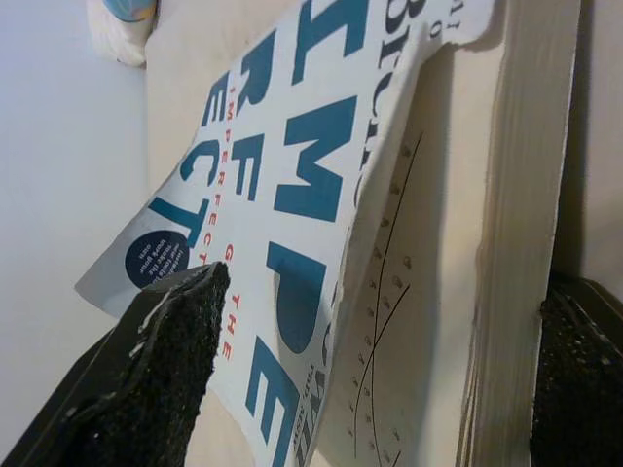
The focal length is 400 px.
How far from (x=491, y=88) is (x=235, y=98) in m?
0.127

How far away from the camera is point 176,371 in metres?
0.074

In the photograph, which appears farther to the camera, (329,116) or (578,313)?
(329,116)

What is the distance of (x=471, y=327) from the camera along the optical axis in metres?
0.074

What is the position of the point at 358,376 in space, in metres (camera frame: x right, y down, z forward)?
(0.012, 0.038, 0.108)

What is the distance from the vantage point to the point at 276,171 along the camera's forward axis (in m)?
0.125

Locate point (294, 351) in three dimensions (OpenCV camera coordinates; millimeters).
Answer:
(-5, 31, 104)

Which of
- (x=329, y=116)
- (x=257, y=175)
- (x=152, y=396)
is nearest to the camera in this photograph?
(x=152, y=396)

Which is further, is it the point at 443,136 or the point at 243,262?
the point at 243,262

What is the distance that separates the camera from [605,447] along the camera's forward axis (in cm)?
6.4

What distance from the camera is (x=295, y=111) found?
0.380ft

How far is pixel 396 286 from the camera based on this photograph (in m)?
0.090

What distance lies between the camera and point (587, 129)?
7.7cm

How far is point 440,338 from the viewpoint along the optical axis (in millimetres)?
80

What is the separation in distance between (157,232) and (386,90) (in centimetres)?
16.1

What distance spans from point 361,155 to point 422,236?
0.022 meters

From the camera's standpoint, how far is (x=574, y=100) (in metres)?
0.078

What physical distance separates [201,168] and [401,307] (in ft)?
0.492

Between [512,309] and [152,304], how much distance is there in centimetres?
6.8

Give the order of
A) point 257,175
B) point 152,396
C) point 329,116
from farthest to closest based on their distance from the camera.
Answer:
point 257,175
point 329,116
point 152,396

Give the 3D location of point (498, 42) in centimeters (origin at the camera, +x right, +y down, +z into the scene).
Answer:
(3.0, -3.1, 6.4)

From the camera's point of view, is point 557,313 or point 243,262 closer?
point 557,313

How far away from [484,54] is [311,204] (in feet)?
0.169
